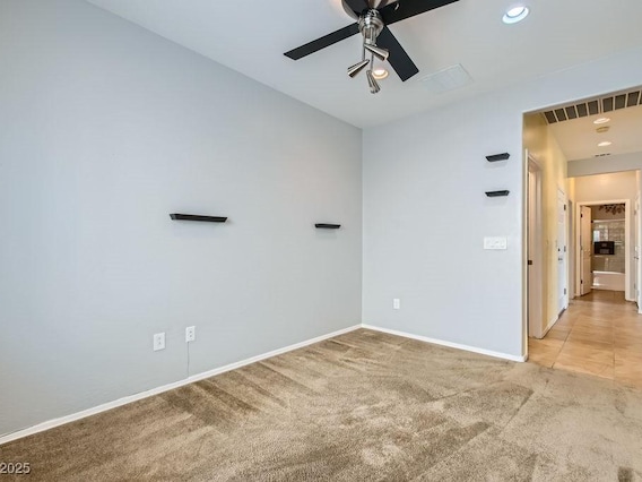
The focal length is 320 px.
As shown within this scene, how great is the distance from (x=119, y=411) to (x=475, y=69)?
3.72m

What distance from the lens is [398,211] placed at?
386 cm

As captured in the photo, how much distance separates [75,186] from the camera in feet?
6.65

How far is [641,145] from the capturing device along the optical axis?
4.89m

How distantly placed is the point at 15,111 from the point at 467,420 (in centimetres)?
320

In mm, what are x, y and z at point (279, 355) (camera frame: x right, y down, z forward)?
(-395, 1107, 3125)

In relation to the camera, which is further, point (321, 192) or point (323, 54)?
point (321, 192)

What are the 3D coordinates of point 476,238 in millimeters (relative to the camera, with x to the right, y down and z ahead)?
(1577, -29, 3231)

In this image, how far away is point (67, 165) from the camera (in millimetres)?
2000

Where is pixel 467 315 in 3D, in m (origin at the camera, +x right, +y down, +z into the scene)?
(1.50, 0.76, 3.27)

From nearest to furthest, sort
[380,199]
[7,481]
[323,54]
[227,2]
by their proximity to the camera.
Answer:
[7,481]
[227,2]
[323,54]
[380,199]

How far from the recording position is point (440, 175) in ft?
11.5

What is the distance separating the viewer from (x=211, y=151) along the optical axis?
2.68m

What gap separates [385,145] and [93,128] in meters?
2.98

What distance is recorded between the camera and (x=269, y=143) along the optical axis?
3.11 metres

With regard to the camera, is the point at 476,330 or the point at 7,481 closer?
the point at 7,481

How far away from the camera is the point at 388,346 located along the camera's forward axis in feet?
11.1

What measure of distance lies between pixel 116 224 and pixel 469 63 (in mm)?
2965

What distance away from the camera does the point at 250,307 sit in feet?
9.71

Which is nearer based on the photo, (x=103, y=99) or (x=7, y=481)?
(x=7, y=481)

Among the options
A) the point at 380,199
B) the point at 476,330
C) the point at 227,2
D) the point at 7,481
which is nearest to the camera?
the point at 7,481

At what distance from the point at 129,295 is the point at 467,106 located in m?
3.50

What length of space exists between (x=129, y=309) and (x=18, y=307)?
558mm
